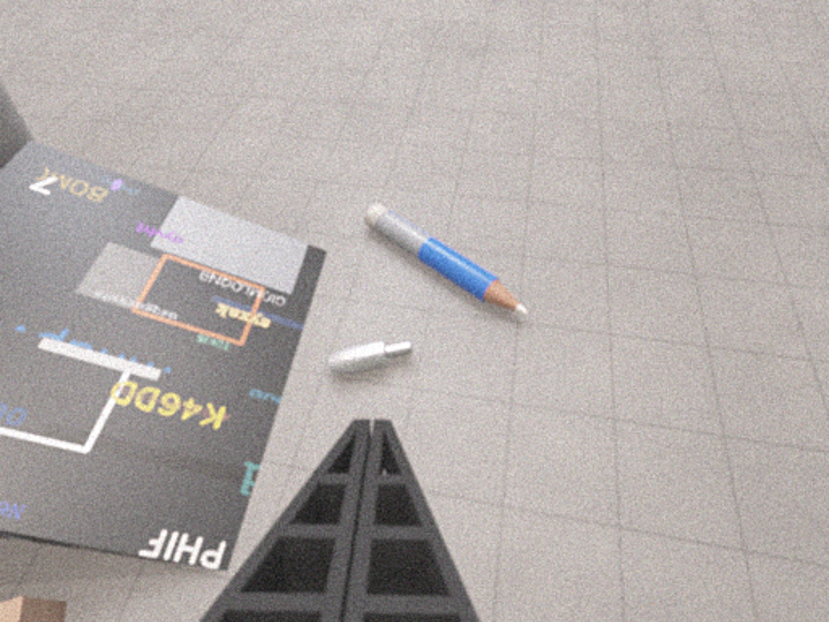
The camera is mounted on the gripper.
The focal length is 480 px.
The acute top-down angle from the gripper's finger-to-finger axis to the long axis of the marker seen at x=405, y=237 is 42 degrees.
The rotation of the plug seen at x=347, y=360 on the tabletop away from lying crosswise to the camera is 12 degrees.
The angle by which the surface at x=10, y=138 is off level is 81 degrees.
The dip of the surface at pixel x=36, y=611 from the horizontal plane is 90 degrees.
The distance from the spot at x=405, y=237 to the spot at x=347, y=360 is 7 centimeters.
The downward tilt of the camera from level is 55 degrees.
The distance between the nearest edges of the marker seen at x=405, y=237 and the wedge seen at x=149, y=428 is 2 centimeters.
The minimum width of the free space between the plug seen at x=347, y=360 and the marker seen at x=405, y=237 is 3 centimeters.
